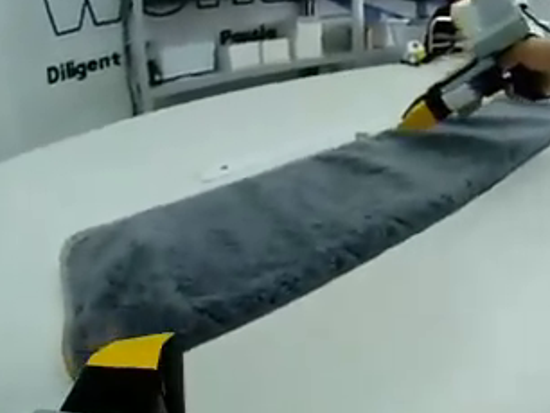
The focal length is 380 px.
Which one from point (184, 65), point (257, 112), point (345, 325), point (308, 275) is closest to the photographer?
point (345, 325)

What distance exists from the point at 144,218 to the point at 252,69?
7.198ft

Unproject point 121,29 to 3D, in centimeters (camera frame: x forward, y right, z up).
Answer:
(221.0, -111.0, 109.7)

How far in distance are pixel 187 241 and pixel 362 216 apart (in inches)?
5.18

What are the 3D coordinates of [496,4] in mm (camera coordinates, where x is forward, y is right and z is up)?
(285, 203, 199)

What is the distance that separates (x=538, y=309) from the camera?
0.163 meters

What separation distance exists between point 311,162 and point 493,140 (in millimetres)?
212

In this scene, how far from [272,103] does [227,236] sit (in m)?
0.581

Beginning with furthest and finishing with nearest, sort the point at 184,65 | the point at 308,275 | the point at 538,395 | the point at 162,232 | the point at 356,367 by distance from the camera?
the point at 184,65 → the point at 162,232 → the point at 308,275 → the point at 356,367 → the point at 538,395

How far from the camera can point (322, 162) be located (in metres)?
0.392

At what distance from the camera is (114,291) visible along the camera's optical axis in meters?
0.227

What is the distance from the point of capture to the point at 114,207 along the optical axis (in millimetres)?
396

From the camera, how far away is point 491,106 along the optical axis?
528 mm

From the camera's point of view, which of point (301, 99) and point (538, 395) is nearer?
point (538, 395)

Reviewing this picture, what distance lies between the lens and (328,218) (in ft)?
0.923

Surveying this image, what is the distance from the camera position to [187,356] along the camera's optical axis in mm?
192

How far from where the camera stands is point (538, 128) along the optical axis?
404mm

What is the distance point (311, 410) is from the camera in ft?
0.490

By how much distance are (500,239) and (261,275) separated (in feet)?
0.536

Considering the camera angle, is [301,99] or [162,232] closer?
[162,232]

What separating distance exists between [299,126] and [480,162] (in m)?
0.311

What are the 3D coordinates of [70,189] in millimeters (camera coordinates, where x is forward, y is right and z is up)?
(481, -293, 16)

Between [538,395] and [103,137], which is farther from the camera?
[103,137]
